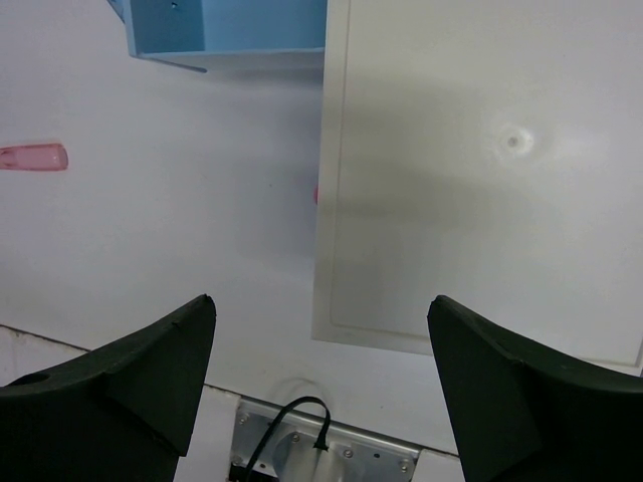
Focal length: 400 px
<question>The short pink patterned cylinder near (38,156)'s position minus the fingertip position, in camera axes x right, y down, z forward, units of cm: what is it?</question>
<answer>[-28.7, -11.1, 24.1]</answer>
